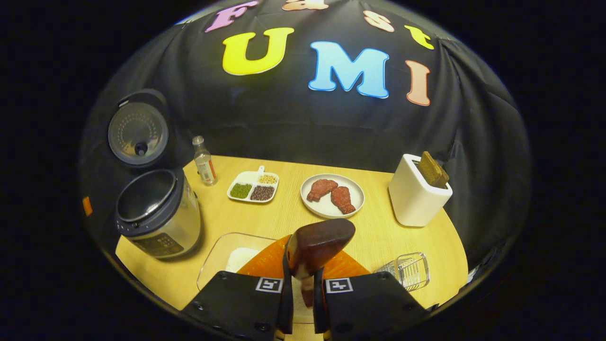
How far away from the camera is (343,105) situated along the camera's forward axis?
0.57 metres

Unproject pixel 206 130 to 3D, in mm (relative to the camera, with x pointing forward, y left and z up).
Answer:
(601, 475, 233)

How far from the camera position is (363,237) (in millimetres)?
336

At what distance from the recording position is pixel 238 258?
10.03 inches

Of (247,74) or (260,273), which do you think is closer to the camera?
(260,273)

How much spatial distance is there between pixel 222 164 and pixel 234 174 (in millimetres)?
136

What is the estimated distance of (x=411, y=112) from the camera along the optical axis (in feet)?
1.87

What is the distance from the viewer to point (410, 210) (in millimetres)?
326

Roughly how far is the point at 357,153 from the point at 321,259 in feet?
2.27

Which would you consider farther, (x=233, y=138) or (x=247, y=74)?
(x=233, y=138)

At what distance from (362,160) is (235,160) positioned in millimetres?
615

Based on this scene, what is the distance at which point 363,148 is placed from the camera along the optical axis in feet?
2.23

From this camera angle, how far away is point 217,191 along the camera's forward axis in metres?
0.47

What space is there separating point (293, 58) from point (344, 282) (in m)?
0.71

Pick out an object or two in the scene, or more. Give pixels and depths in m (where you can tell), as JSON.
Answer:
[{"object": "rice tray", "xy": [232, 257], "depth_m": 0.254}, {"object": "table", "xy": [265, 218], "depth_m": 0.389}, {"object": "holder", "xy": [406, 270], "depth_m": 0.227}, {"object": "cooker panel", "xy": [158, 243]}, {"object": "spoon", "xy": [320, 243], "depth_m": 0.068}]

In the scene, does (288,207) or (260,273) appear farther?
(288,207)

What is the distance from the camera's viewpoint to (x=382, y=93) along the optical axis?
1.747 feet

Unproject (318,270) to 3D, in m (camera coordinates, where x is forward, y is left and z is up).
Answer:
(0.079, -0.009, -0.071)
